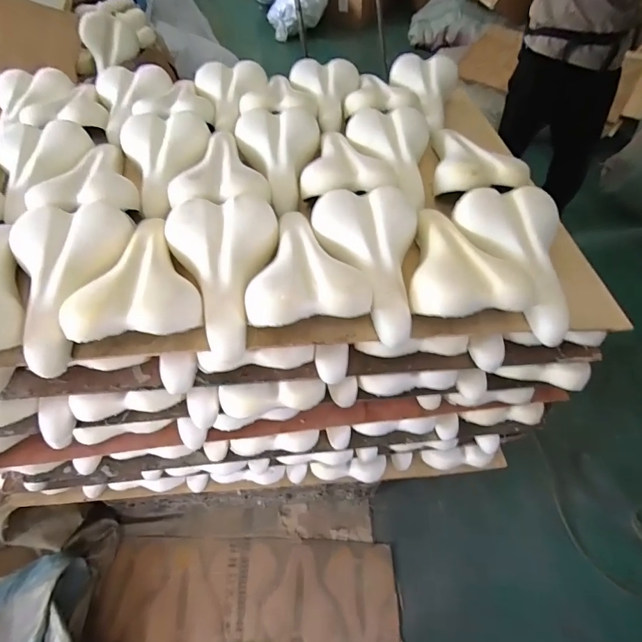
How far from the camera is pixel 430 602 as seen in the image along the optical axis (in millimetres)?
1109

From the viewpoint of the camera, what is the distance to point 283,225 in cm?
62.5

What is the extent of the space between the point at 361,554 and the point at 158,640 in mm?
574

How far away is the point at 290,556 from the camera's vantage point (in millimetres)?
1180

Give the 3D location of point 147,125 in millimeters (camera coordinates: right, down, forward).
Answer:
(-325, -367, 768)

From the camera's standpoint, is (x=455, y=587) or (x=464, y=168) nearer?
(x=464, y=168)

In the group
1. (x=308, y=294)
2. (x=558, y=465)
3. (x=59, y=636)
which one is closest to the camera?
(x=308, y=294)

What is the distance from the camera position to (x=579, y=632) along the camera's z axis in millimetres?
1027

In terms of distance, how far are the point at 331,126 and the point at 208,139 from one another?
0.838ft

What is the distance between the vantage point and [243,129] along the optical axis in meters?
0.787

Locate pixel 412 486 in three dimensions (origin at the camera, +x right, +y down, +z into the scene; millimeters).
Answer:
(270, 488, 1207)

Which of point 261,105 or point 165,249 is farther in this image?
point 261,105

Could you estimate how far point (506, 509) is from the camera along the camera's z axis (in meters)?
1.156

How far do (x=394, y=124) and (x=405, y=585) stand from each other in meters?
1.167

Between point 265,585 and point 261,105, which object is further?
point 265,585

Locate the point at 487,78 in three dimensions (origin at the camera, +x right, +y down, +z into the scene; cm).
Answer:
(90.5, -132.2, 222.9)

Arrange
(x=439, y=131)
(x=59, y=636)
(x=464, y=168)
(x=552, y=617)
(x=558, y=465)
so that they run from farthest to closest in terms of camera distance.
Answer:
(x=558, y=465) > (x=552, y=617) > (x=59, y=636) > (x=439, y=131) > (x=464, y=168)

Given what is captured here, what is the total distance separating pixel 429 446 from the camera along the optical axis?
81.3cm

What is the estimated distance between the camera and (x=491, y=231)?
1.995ft

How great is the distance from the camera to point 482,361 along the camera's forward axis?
0.611m

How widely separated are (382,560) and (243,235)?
1.031 meters

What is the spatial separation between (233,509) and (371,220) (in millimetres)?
1025

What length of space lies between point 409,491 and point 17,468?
3.166 feet
